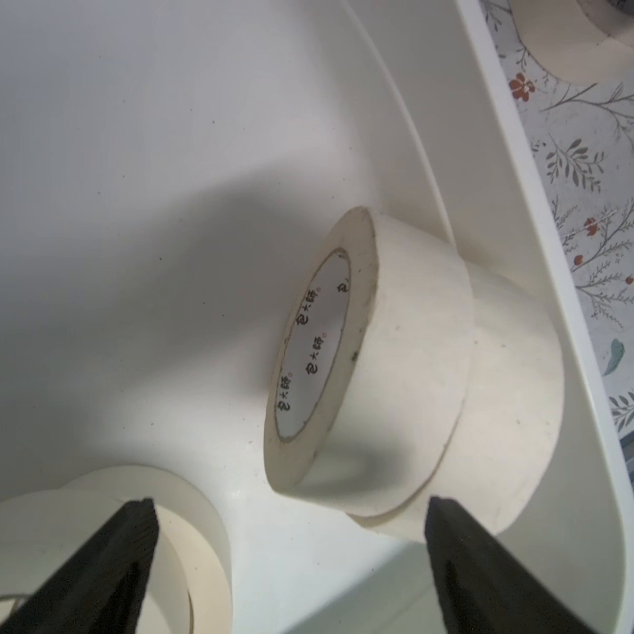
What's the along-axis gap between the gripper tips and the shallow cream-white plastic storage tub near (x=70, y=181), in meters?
Around 0.137 meters
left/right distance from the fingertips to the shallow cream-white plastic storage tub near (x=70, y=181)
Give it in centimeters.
11.5 centimeters left
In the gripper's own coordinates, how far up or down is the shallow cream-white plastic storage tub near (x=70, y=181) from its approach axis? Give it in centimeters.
6.3 centimeters up
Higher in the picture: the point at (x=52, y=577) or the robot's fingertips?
The robot's fingertips
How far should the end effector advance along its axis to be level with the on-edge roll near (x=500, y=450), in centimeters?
Around 1.5 centimeters
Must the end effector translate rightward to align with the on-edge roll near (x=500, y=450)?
Yes
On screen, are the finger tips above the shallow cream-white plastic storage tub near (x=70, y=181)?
No
